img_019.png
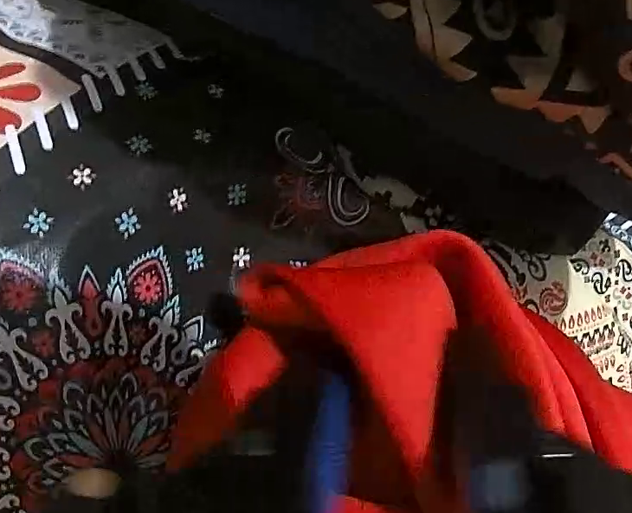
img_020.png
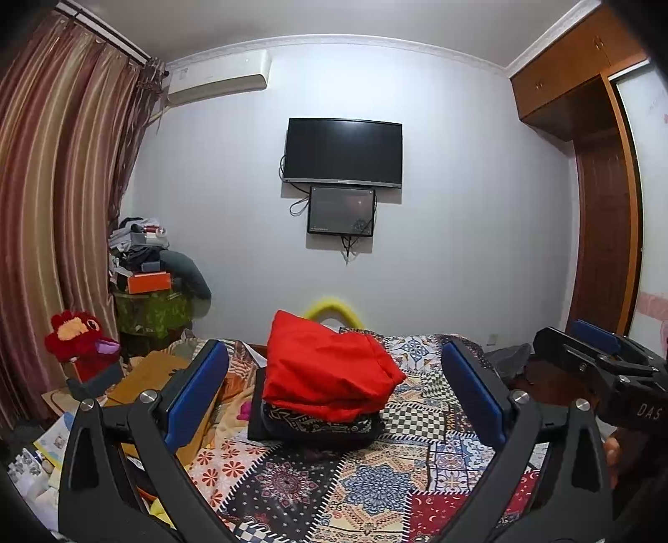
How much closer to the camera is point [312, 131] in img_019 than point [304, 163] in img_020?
127.2 centimetres
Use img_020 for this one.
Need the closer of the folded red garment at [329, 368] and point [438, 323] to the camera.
The folded red garment at [329, 368]
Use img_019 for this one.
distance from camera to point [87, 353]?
11.4 centimetres
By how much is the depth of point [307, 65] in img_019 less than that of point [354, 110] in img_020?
130.8 centimetres
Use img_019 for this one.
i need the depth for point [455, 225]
18.9 centimetres
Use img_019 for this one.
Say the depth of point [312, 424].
8.2 centimetres
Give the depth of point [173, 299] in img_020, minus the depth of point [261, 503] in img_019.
127.2 centimetres
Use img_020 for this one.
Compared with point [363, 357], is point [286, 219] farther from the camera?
Yes
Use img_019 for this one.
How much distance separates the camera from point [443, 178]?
17.3 centimetres
